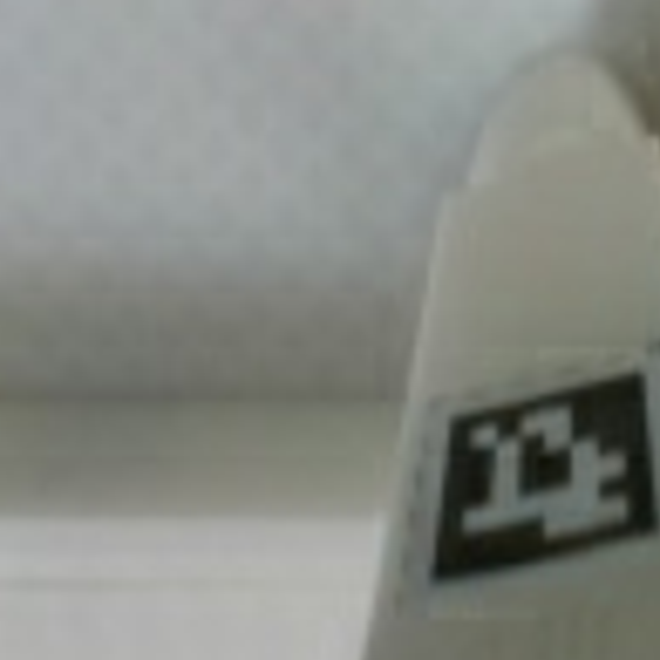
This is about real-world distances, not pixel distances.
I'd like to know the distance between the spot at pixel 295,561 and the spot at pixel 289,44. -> Straight line: 48 mm.
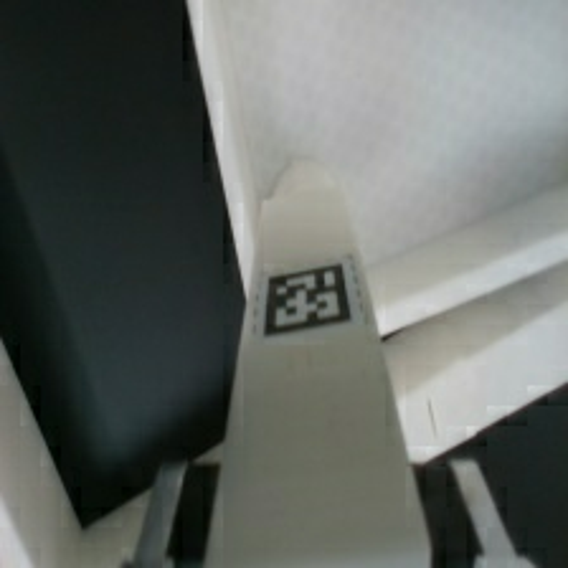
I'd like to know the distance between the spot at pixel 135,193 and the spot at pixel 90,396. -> Straight line: 68 mm.
